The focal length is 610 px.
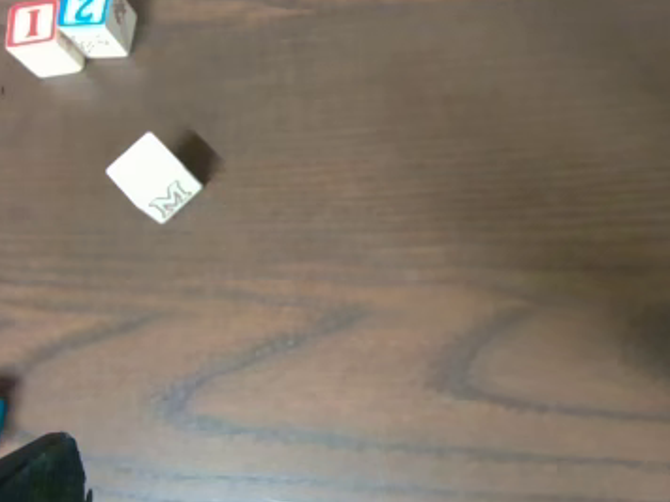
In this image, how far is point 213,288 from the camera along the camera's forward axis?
0.323 m

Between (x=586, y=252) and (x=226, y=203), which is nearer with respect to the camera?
(x=586, y=252)

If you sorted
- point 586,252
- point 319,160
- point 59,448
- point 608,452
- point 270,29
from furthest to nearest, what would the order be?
point 270,29, point 319,160, point 586,252, point 608,452, point 59,448

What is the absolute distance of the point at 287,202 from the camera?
0.330 meters

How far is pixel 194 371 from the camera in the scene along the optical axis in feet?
1.024

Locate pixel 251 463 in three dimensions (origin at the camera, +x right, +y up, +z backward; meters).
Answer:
(-0.040, -0.102, -0.294)

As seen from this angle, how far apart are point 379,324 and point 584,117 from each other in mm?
154

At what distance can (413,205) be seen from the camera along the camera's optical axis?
0.317 m

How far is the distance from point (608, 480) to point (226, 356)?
0.622 ft

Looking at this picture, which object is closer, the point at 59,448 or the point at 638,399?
the point at 59,448

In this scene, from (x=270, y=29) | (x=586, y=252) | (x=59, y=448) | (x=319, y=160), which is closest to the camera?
(x=59, y=448)

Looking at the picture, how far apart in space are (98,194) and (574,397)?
274 millimetres

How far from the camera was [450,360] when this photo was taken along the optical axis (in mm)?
291

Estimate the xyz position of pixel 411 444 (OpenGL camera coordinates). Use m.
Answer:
(0.036, -0.091, -0.284)

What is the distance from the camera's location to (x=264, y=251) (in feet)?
1.064

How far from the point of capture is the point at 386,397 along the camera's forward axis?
0.292m

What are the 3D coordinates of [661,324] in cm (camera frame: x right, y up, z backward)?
(15.5, -3.5, -27.9)

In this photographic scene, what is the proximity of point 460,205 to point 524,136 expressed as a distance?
2.03 inches

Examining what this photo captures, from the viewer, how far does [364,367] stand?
0.298 meters

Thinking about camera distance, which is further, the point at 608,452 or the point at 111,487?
the point at 111,487

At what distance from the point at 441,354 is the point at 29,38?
0.943 ft

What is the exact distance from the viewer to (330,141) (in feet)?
1.102

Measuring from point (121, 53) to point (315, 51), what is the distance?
4.65 inches
